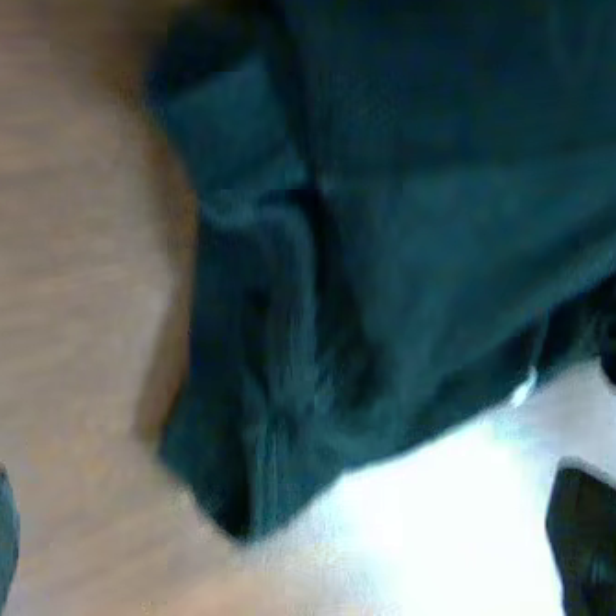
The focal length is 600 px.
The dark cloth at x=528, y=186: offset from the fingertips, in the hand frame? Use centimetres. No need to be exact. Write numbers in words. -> Six centimetres to the right, then three centimetres up, then six centimetres forward.
